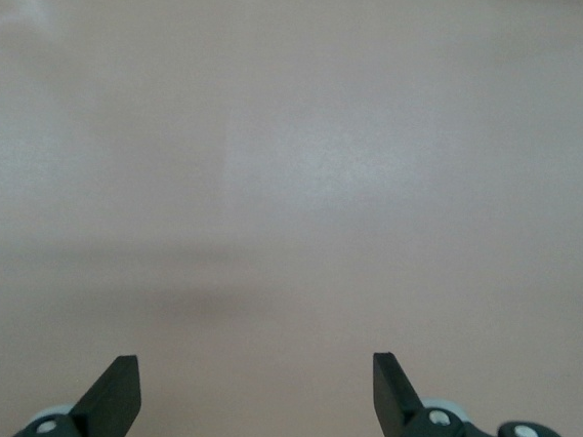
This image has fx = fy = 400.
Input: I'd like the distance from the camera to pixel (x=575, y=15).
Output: 65.0 cm
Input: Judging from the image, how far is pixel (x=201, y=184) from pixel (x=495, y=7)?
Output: 55.9 cm
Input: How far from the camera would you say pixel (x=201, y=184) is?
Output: 63.6 cm
